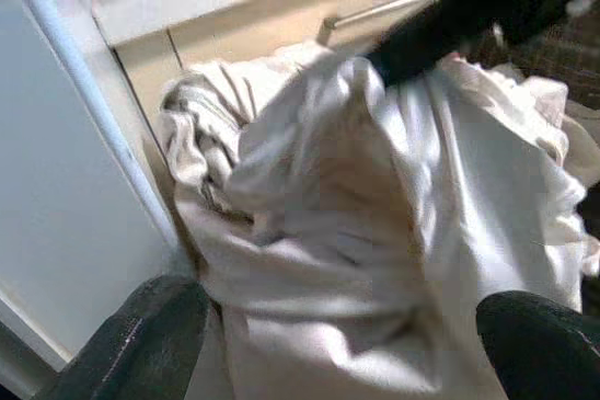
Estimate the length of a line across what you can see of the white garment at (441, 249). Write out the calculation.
True size ≈ 24.8 cm
Edge pixels: (222, 306), (577, 215)
Size in the image = √((577 − 222)² + (306 − 215)²) = 366 px
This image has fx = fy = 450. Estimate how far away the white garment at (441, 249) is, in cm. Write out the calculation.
Distance from the camera = focal length × true size / size in the image = 450 × 24.8 / 366 = 30.5 cm
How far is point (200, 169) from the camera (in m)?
0.392
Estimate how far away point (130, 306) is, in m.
0.079
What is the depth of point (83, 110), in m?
0.287
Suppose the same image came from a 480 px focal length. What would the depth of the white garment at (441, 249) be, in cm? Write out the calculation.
Distance from the camera = focal length × true size / size in the image = 480 × 24.8 / 366 = 32.5 cm
